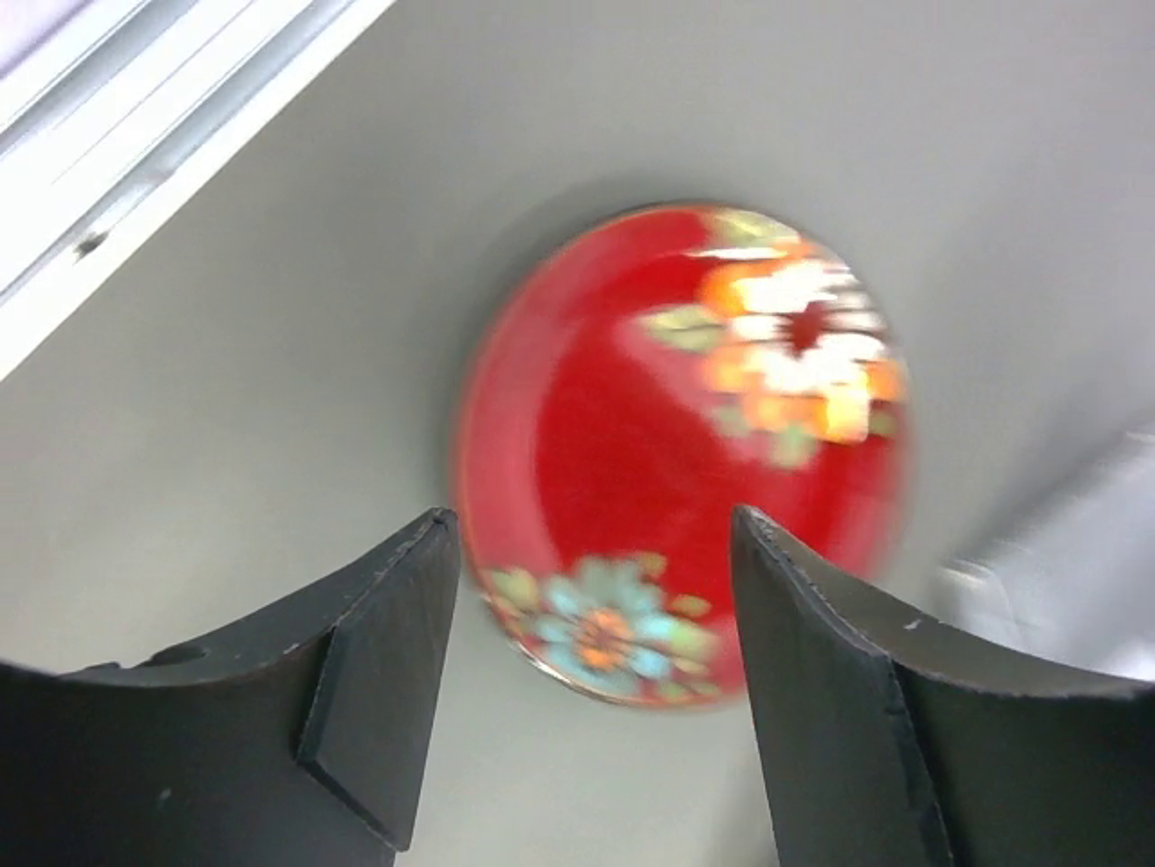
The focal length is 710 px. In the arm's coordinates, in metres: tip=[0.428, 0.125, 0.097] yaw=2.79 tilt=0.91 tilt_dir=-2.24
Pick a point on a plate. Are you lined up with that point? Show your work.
Plate: at (692, 365)
Going straight down, the gripper lands at: (510, 495)
Offset right in the image ≈ 0.060 m
Offset up in the image ≈ 0.040 m
Image right, in the arm's axes = (cos(yaw), sin(yaw)) = (cos(2.79), sin(2.79)) = (-0.939, 0.344)
Image up, in the arm's axes = (-sin(yaw), cos(yaw)) = (-0.344, -0.939)
Move = offset right · image right + offset up · image up = 0.060 · (-0.939, 0.344) + 0.040 · (-0.344, -0.939) = (-0.070, -0.017) m
Target = tip + move = (0.428, 0.125) + (-0.070, -0.017) = (0.358, 0.108) m
Distance to move = √((-0.070)² + (-0.017)²) = 0.072 m
Lined up (within 0.02 m)? 0.072 ≥ 0.02, so no
